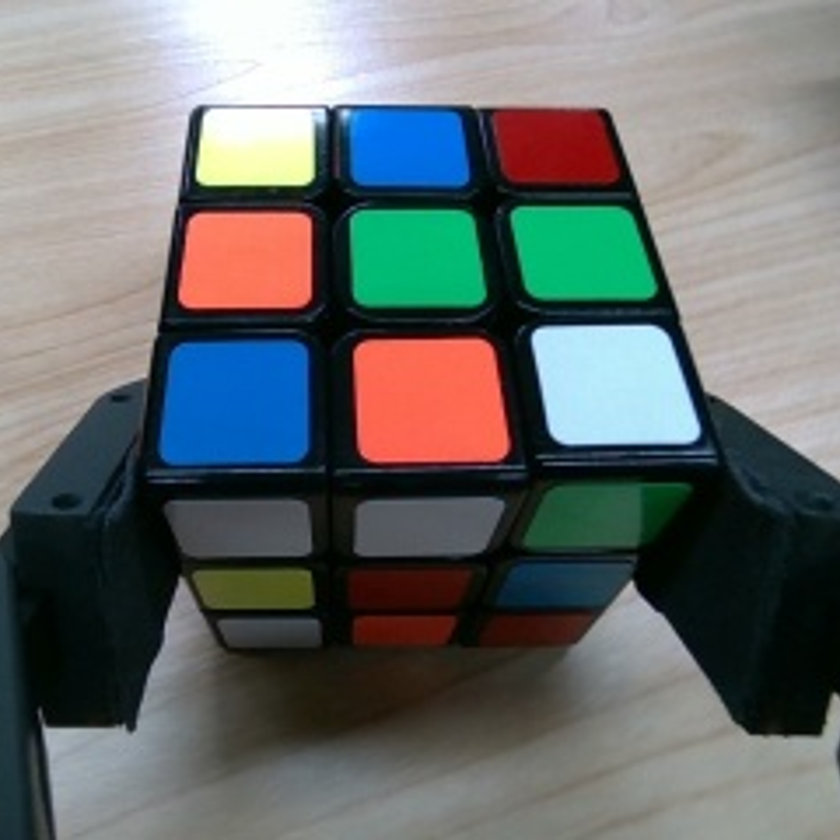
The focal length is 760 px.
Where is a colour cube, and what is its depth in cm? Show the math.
Pixel: (432, 446)
Opposite edges: (152, 378), (694, 378)
Span in pixels = 694 - 152 = 542 px
Real span ≈ 5.2 cm
Distance from the camera = focal length * real span / span in pixels = 760 * 5.2 / 542 = 7.3 cm
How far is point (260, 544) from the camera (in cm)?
7.7
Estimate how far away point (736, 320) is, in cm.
15.3
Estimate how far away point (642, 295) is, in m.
0.077
